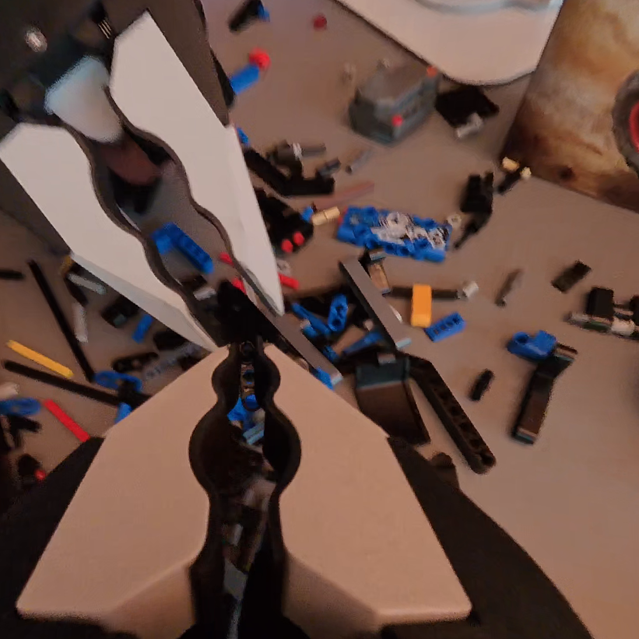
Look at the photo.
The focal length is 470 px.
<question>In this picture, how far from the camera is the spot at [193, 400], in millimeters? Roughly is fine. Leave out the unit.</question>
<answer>100</answer>
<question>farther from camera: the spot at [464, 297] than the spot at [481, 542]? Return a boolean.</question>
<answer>true</answer>
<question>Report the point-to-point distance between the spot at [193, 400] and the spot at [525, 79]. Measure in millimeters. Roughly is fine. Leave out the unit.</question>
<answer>356</answer>
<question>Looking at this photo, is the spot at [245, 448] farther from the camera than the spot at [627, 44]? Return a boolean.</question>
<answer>false</answer>
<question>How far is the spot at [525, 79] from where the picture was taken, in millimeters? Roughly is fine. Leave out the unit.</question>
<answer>369</answer>
